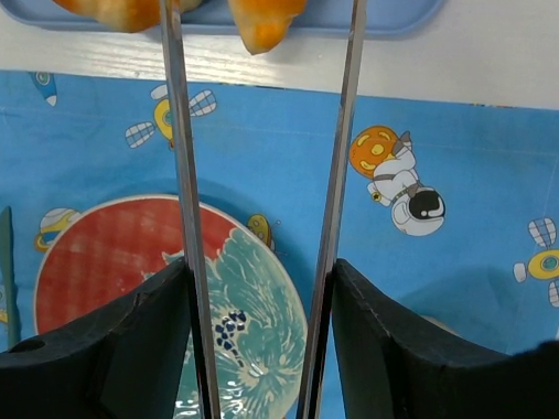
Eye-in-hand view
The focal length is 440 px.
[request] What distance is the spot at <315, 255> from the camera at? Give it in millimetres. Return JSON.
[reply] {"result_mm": 319}
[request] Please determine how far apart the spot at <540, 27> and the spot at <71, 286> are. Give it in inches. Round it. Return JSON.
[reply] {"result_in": 15}
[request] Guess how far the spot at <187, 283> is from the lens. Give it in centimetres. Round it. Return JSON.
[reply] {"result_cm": 14}
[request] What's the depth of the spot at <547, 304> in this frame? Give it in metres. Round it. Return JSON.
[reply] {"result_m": 0.30}
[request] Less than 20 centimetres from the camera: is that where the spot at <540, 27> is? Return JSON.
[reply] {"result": false}
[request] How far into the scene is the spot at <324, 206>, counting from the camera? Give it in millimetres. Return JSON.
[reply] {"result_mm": 310}
